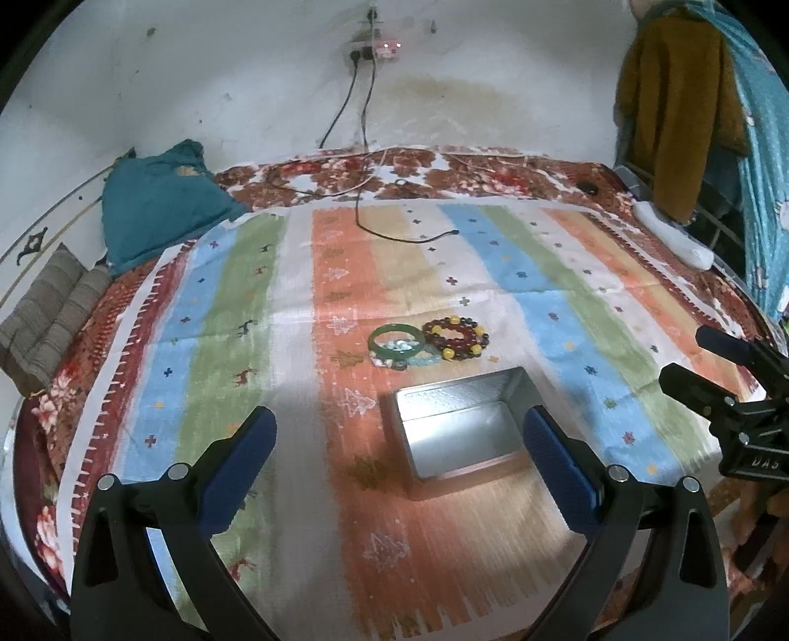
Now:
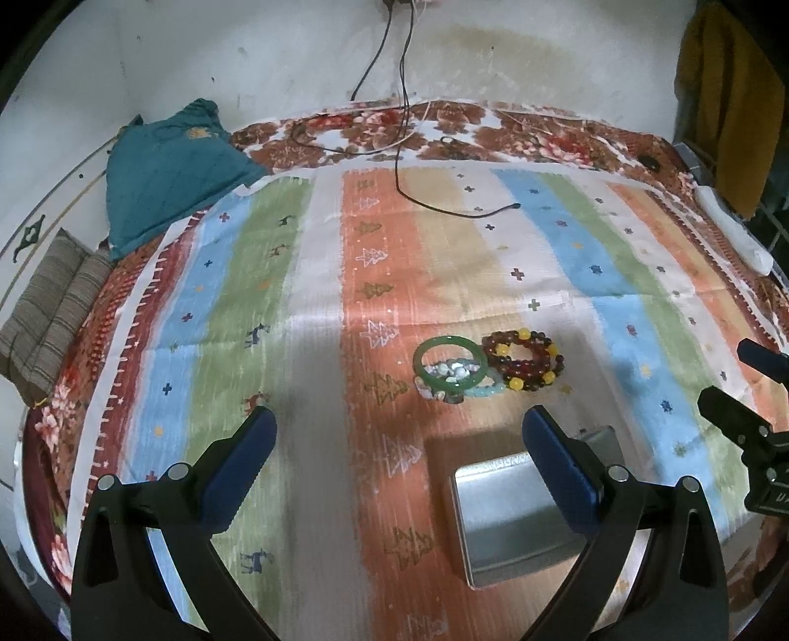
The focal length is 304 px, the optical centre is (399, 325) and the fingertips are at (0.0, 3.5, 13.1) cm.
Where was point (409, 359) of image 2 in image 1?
[365, 341]
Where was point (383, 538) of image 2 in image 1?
[347, 464]
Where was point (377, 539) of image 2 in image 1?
[342, 465]
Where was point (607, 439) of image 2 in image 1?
[528, 390]
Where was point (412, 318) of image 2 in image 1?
[367, 314]
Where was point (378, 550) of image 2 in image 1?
[343, 474]
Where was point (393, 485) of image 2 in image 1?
[354, 423]
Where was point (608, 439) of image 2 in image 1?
[529, 391]
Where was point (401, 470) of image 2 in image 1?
[360, 413]
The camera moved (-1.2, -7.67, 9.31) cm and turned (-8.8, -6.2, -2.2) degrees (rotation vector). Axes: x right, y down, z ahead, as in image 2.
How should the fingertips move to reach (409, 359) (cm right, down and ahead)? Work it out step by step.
Match in image 1: (365, 341)
Lens distortion: small
Without the rotation = (365, 341) rotated by (8.8, 6.2, 2.2) degrees = (398, 294)
Disparity in y = 294 − 359 = -65 px
Pixels from centre = 294 − 325 = -31 px
Depth = (focal length × move down − pixels from centre × move ahead) / disparity = (304 × (-7.67) − (-31) × 9.31) / (-65) = (-2331.68 − (-288.61)) / (-65) = -2043.07 / (-65) = 31.4 cm
Right of the camera = (x − centre x) × depth / focal length = (409 − 399) × 31.4 / 304 = 1.0 cm
Down from the camera = (y − centre y) × depth / focal length = (359 − 325) × 31.4 / 304 = 3.5 cm
Offset = (right, down, depth) − fingertips = (1.0, 3.5, 31.4) − (0.0, 3.5, 13.1) = (1.0, 0.0, 18.3) cm
If I closed now, would that point be between the fingertips? no
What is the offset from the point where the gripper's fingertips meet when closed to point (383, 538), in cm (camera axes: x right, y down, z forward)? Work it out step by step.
Match in image 1: (347, 464)
Lens distortion: too large to triangulate
Estimated depth ≈ 19.7 cm
Right of the camera ≈ -1.3 cm
Down from the camera ≈ 16.9 cm
Offset = (right, down, depth) − fingertips = (-1.3, 16.9, 19.7) − (0.0, 3.5, 13.1) = (-1.3, 13.4, 6.6) cm
If I closed now, would that point be between the fingertips? no
